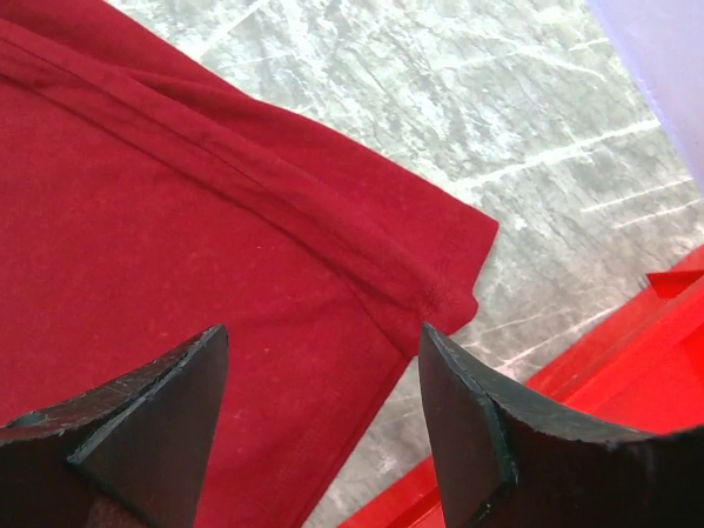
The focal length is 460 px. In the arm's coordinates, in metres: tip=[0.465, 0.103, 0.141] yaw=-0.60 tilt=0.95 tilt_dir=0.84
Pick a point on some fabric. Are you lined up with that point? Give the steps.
Fabric: pixel (141, 205)
Where the gripper would land if lowered vertically: (293, 324)
Error right in the image ≈ -0.086 m
Error up in the image ≈ 0.067 m
Image right, in the arm's axes = (cos(yaw), sin(yaw)) = (cos(-0.60), sin(-0.60)) = (0.825, -0.565)
Image up, in the arm's axes = (-sin(yaw), cos(yaw)) = (0.565, 0.825)
Move = error right × image right + error up × image up = -0.086 × (0.825, -0.565) + 0.067 × (0.565, 0.825) = (-0.033, 0.104) m
New position = tip + move = (0.465, 0.103) + (-0.033, 0.104) = (0.432, 0.207) m
Length of the move = √((-0.033)² + 0.104²) = 0.109 m
Lined up (within 0.02 m)? 0.109 ≥ 0.02, so no
